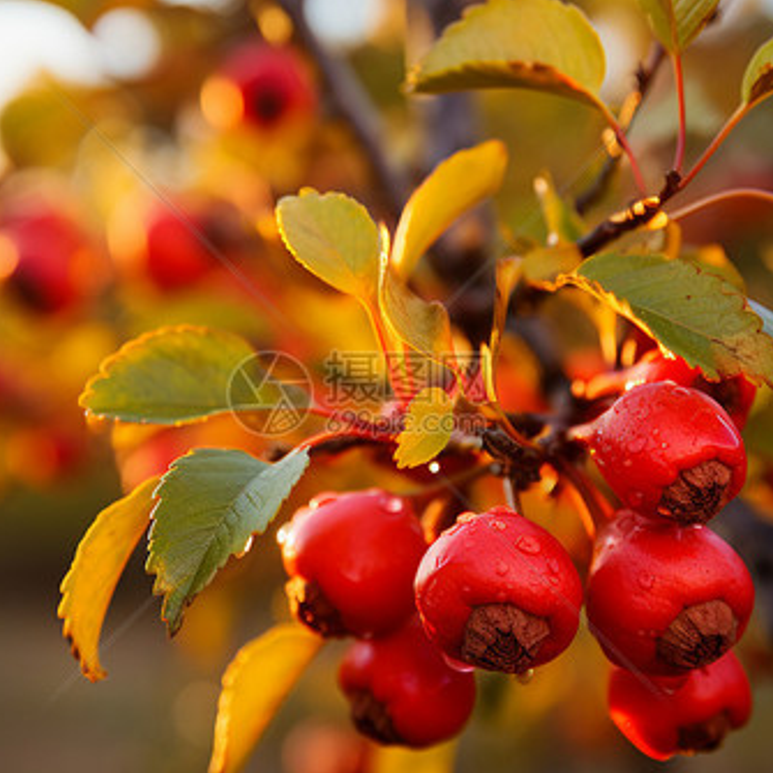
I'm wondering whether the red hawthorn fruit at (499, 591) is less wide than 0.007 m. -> no
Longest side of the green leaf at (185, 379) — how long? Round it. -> approximately 0.03 m
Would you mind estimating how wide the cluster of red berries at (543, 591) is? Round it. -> approximately 0.05 m
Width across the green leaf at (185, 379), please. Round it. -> approximately 0.01 m
